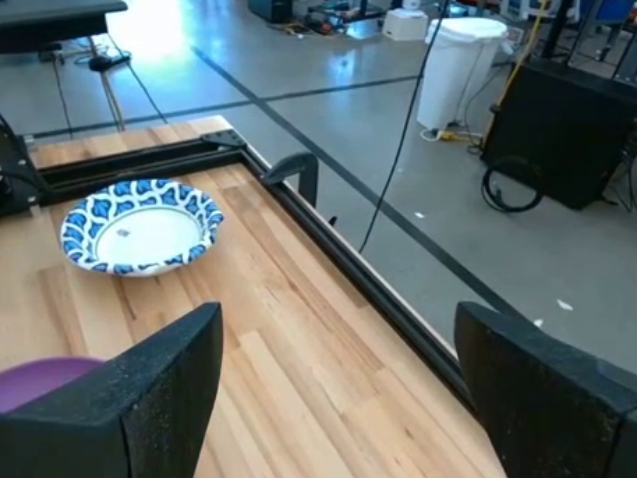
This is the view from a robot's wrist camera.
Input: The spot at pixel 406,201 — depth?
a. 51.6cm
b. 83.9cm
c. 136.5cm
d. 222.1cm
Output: d.
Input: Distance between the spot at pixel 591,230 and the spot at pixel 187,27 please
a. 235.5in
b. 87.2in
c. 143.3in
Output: c.
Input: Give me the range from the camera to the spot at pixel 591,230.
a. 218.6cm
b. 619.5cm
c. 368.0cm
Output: a.
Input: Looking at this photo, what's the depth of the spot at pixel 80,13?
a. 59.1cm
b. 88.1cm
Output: b.
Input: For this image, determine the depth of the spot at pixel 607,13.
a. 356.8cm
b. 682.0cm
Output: a.
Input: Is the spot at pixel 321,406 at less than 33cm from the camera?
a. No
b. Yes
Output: a.
